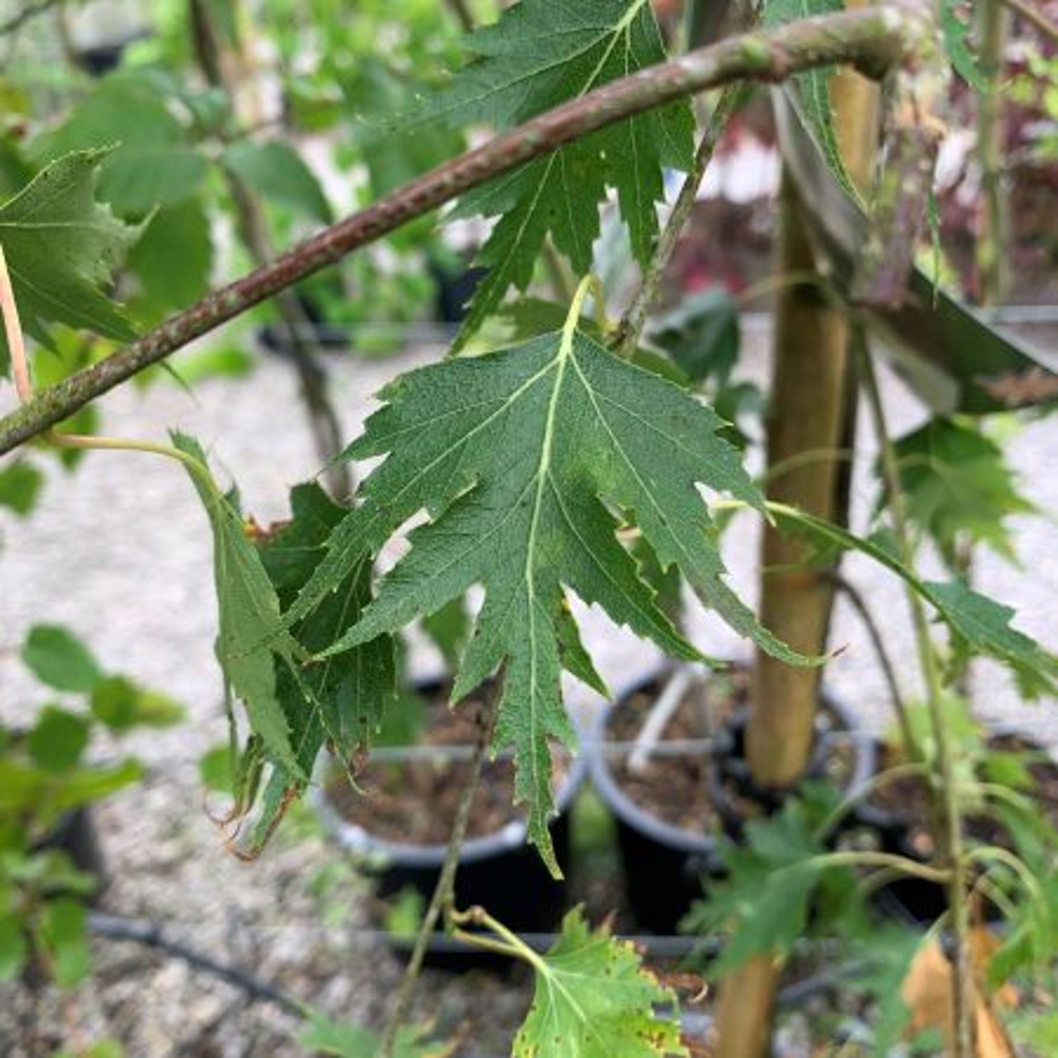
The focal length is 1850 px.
Before I go further, how long is the nursery pot rim at pixel (694, 835)? -> 0.3 m, roughly.
